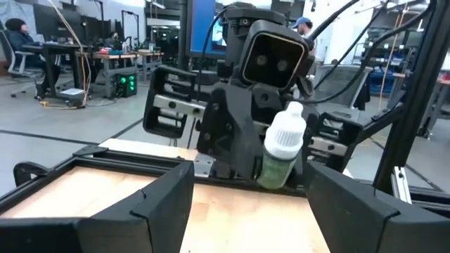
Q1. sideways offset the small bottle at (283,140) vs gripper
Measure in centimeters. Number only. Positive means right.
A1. +1.7

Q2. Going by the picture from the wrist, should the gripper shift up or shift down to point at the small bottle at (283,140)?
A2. up

